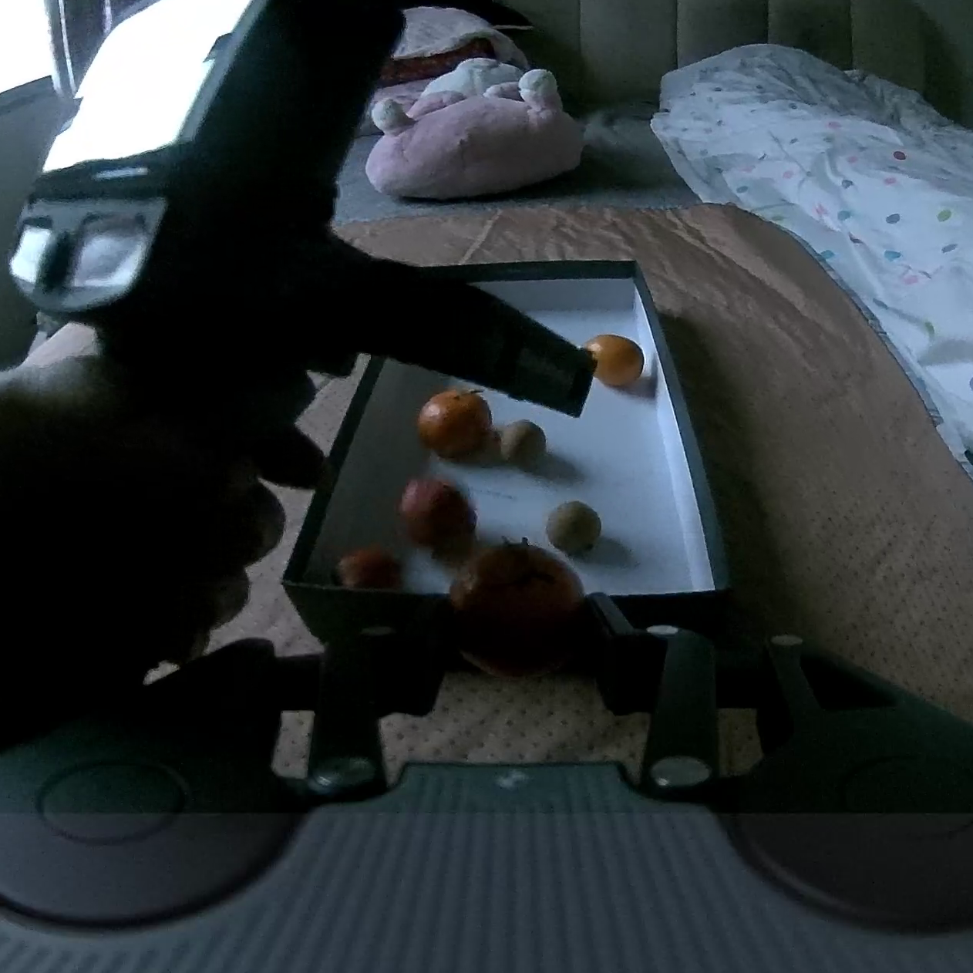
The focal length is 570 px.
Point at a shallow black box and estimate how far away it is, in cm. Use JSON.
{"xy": [691, 472], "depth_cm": 26.2}
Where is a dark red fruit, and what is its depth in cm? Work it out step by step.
Pixel: (438, 510)
Edge pixels: (399, 513), (475, 513)
Size in pixels = 475 - 399 = 76 px
True size ≈ 3.6 cm
Distance from the camera = focal length · true size / size in pixels = 570 · 3.6 / 76 = 27.0 cm
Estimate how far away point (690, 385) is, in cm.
36.2
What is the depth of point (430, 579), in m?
0.258
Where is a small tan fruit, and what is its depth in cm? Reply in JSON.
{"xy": [523, 441], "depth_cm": 30.6}
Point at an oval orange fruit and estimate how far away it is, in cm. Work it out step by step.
Pixel: (615, 360)
Edge pixels: (608, 334), (626, 388)
Size in pixels = √((626 - 608)² + (388 - 334)²) = 57 px
True size ≈ 3.6 cm
Distance from the camera = focal length · true size / size in pixels = 570 · 3.6 / 57 = 36.0 cm
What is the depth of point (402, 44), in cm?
106.2
